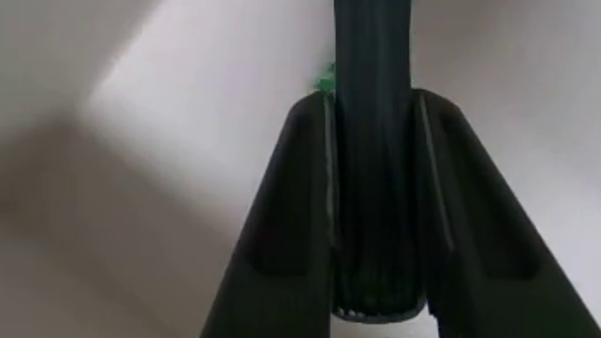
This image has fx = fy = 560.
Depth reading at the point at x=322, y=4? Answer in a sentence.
In camera coordinates, the point at x=322, y=4 has a depth of 0.287 m.
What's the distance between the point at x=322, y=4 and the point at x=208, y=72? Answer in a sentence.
The Euclidean distance from the point at x=322, y=4 to the point at x=208, y=72 measures 0.071 m.
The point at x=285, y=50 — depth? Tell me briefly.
The camera depth at the point at x=285, y=50 is 0.293 m.
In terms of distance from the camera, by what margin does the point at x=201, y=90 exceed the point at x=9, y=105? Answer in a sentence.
In this image, the point at x=201, y=90 is behind the point at x=9, y=105 by roughly 0.052 m.
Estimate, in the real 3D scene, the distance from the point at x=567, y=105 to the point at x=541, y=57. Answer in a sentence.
The point at x=541, y=57 lies at a distance from the point at x=567, y=105 of about 0.029 m.
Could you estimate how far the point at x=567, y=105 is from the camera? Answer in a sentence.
The range from the camera to the point at x=567, y=105 is 0.286 m.
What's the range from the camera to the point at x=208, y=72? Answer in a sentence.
From the viewpoint of this photo, the point at x=208, y=72 is 0.301 m away.
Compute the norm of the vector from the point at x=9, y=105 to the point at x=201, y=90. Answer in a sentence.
The distance separating the point at x=9, y=105 and the point at x=201, y=90 is roughly 0.092 m.
